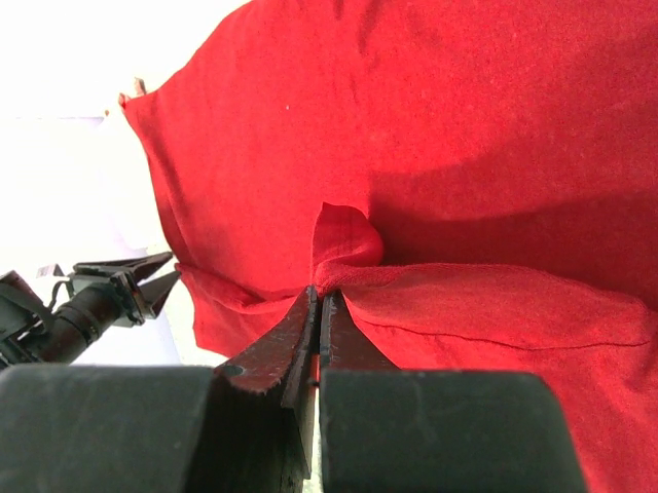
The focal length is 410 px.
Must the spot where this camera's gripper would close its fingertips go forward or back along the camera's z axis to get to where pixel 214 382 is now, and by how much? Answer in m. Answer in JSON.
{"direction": "back", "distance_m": 0.114}

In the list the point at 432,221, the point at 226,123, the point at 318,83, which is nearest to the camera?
the point at 432,221

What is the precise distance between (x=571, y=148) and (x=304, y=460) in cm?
19.0

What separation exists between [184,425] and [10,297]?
49.8 centimetres

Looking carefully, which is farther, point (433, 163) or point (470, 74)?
point (433, 163)

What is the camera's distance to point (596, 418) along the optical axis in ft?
0.705

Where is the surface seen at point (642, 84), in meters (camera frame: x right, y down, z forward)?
(0.127, -0.067, 0.167)

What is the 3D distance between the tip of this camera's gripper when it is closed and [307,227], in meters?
0.221

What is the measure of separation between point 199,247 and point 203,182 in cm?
10.4

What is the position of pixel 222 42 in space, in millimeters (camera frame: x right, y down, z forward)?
(-108, -190, 378)

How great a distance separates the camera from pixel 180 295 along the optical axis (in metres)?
0.690

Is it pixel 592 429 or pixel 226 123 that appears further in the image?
pixel 226 123

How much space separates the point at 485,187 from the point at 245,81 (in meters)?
0.252

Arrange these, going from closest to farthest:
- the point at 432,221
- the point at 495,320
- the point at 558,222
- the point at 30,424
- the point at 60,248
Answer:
the point at 30,424
the point at 558,222
the point at 495,320
the point at 432,221
the point at 60,248

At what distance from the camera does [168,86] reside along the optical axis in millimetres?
494

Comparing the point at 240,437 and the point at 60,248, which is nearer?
the point at 240,437

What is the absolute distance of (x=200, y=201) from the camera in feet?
1.717

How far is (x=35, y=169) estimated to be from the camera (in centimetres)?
72.8

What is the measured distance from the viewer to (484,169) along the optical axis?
0.228m

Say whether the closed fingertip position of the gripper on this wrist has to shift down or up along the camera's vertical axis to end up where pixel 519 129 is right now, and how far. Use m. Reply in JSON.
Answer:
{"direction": "up", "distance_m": 0.078}

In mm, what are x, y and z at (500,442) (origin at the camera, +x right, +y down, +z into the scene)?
(12, 15, 30)

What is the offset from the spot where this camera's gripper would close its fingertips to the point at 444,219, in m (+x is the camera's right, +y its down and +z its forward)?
(0.073, -0.034, 0.108)

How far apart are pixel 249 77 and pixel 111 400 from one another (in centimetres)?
37.8

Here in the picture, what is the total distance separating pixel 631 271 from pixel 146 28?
0.575 metres

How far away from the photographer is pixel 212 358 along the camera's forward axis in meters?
0.656

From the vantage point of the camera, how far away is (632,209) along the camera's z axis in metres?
0.181

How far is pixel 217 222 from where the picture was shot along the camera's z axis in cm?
50.2
